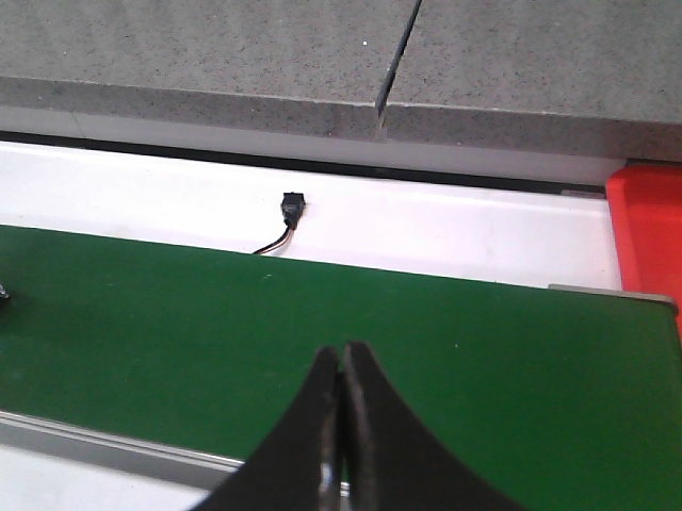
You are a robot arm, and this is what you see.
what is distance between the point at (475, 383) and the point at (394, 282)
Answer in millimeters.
87 millimeters

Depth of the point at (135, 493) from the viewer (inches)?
14.0 inches

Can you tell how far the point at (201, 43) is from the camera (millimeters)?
571 millimeters

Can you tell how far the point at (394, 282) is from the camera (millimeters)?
364 millimeters

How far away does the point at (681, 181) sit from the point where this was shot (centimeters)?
46.1 centimeters

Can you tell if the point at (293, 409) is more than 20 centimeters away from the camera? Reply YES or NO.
NO

